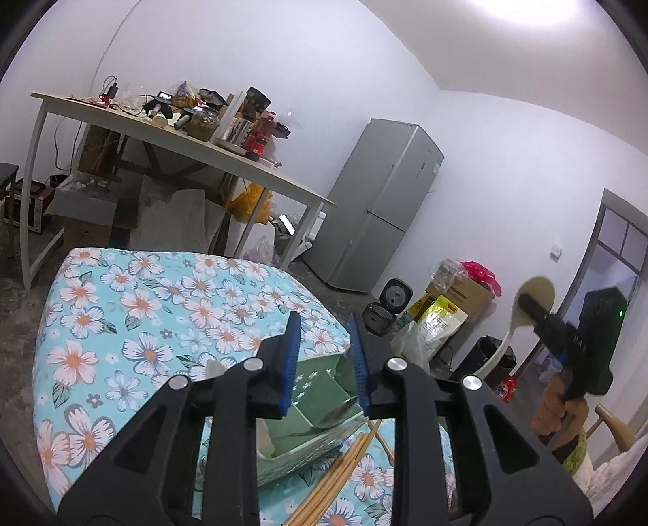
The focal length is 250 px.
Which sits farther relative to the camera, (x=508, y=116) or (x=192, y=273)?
(x=508, y=116)

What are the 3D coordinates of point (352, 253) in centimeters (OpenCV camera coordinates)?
(23.4, -3.1, 217.5)

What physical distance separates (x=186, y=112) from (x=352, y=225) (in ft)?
5.293

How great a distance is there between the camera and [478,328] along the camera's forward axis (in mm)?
1752

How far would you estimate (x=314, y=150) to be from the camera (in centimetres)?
222.2

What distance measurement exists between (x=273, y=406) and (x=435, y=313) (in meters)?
1.830

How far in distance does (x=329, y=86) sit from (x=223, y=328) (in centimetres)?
232.8

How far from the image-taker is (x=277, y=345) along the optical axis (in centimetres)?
9.3

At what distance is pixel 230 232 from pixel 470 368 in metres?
1.949

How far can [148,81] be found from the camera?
1153 mm

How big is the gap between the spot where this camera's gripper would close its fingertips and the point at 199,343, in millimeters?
270

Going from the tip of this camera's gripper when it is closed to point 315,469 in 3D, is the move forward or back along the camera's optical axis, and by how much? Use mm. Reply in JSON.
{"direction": "forward", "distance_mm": 81}

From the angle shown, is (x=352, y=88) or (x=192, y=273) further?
(x=352, y=88)

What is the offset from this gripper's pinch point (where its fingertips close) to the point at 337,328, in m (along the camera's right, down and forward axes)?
(0.027, 0.129, 0.423)

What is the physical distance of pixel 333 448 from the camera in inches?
9.35

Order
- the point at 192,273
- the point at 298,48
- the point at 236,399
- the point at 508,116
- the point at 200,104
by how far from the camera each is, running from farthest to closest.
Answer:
the point at 508,116 > the point at 298,48 > the point at 200,104 > the point at 192,273 > the point at 236,399

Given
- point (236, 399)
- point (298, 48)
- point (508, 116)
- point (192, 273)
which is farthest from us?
point (508, 116)

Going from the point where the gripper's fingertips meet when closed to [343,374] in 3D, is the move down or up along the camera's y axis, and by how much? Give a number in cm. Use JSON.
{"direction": "down", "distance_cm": 8.2}

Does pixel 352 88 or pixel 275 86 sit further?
pixel 352 88

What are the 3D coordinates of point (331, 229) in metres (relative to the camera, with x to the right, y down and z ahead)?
(0.061, -0.259, 2.344)

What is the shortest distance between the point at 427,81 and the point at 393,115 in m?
0.805

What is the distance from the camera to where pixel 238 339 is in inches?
14.25

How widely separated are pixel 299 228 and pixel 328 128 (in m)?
1.645

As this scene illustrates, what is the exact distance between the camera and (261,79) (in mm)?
1624

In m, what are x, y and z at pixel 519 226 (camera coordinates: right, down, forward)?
(1.669, -0.260, 1.649)

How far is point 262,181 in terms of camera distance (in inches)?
31.01

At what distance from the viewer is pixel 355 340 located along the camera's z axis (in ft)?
0.337
